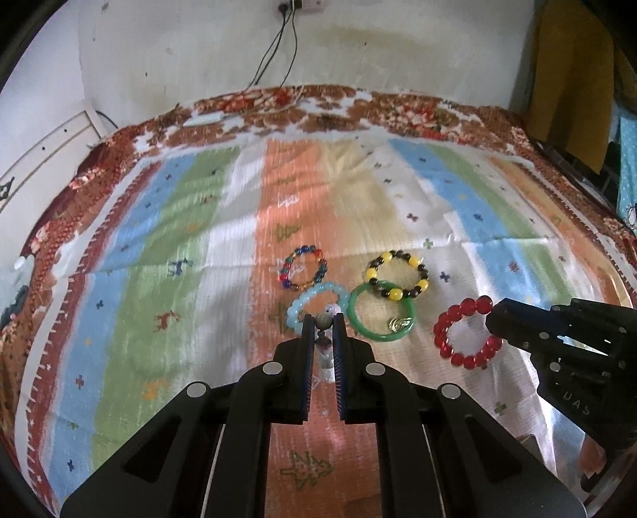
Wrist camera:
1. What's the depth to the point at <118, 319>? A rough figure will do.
Roughly 9 in.
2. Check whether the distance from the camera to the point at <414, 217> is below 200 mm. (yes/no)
No.
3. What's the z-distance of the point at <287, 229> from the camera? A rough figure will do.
About 13 in.
